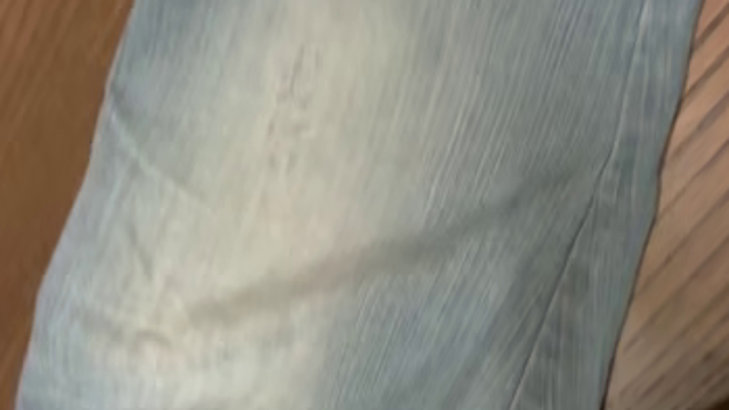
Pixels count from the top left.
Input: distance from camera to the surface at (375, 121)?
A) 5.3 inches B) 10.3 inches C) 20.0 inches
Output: B
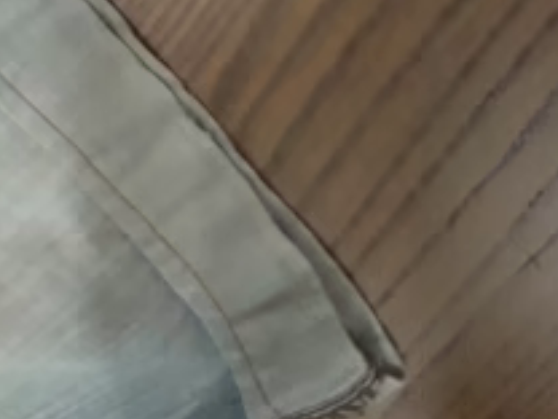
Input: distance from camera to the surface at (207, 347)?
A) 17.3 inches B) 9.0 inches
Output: B
